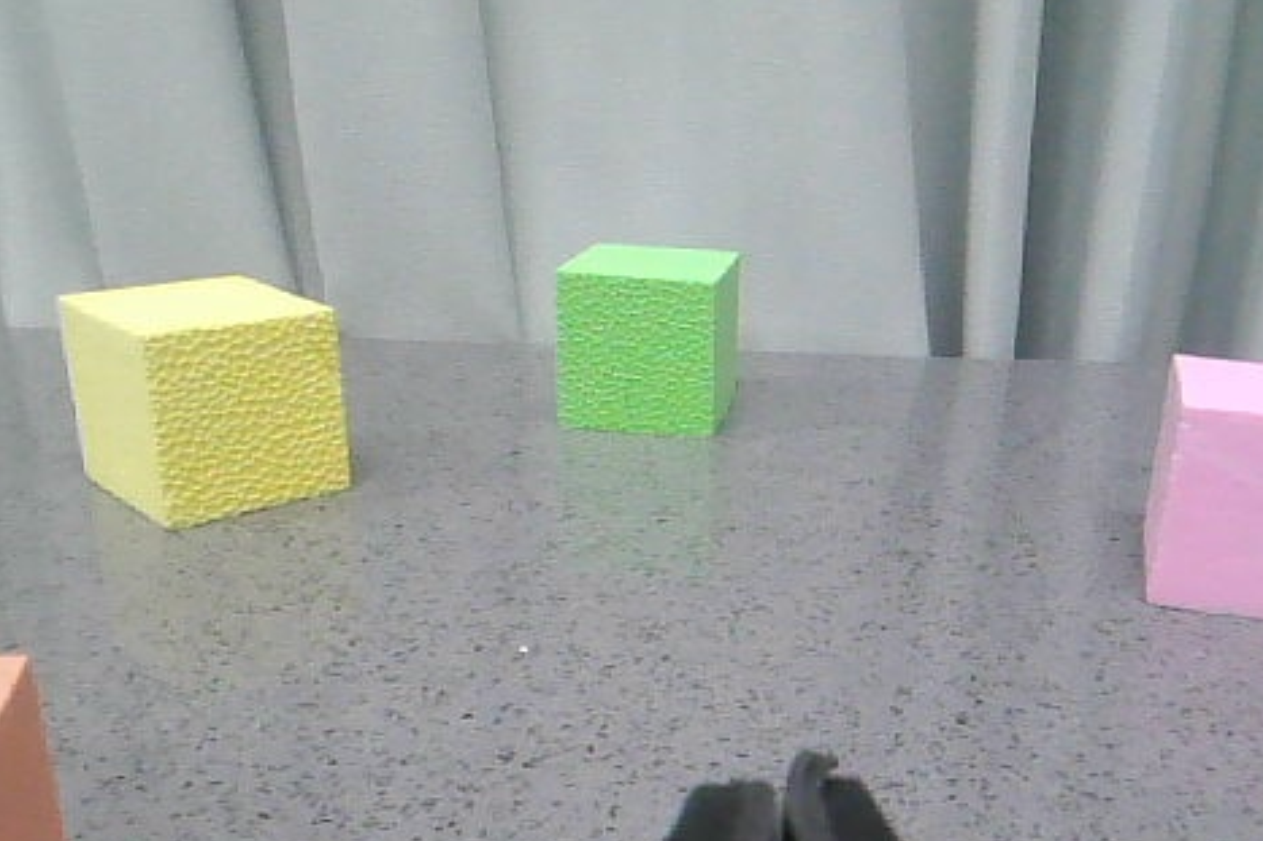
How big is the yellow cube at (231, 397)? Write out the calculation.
Real span: about 8.4 cm
Endpoints: (77, 415), (340, 386)
Span in pixels = sqrt((340 - 77)^2 + (415 - 386)^2) = 265 px
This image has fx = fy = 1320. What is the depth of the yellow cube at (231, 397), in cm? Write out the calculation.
Depth = focal length * real span / span in pixels = 1320 * 8.4 / 265 = 41.8 cm
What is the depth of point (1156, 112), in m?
0.619
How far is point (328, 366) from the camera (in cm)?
42.0
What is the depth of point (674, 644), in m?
0.344
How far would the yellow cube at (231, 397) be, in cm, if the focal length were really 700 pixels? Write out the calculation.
Depth = focal length * real span / span in pixels = 700 * 8.4 / 265 = 22.2 cm
